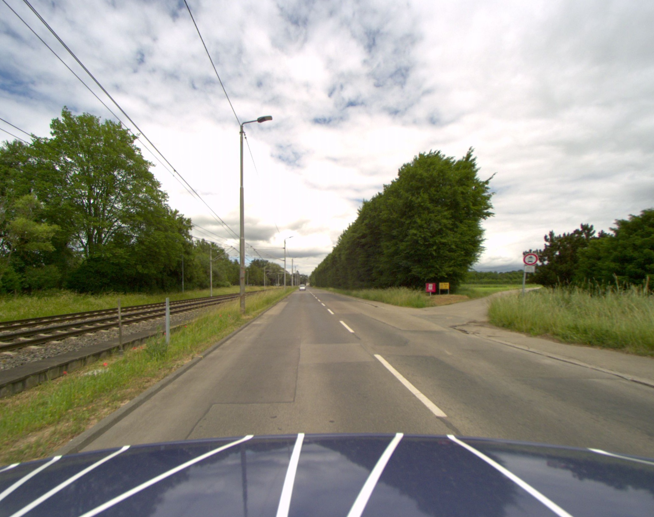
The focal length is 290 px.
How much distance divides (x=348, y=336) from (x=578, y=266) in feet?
69.1

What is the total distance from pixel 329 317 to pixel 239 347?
22.2 feet

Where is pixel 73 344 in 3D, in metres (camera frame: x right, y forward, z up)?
(-7.41, 7.68, -2.48)

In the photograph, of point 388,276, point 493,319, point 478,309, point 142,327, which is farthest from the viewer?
point 388,276

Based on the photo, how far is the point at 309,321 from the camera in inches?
492

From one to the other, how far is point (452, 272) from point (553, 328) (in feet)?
49.8

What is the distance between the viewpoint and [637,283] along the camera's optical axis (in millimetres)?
13724

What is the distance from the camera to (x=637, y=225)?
47.2ft

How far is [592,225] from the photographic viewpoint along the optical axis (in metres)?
23.2

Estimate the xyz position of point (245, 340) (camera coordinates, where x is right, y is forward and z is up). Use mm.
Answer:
(-2506, 8510, -2504)

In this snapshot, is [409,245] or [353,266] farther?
[353,266]

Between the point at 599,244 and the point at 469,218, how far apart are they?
26.3ft

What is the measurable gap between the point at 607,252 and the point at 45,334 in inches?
1047

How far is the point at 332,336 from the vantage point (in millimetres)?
8918

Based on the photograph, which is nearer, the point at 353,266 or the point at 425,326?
the point at 425,326

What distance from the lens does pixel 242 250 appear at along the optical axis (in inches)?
509

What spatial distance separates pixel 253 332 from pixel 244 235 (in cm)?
496

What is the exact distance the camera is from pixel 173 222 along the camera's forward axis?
3916cm

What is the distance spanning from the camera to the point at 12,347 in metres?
7.48

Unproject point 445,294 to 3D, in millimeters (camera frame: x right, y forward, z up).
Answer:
(9024, 23189, -2836)

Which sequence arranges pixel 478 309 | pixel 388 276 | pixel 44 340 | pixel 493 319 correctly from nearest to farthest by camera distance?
pixel 44 340
pixel 493 319
pixel 478 309
pixel 388 276

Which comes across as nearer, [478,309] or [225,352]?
[225,352]

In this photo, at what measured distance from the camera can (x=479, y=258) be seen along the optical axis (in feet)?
77.7
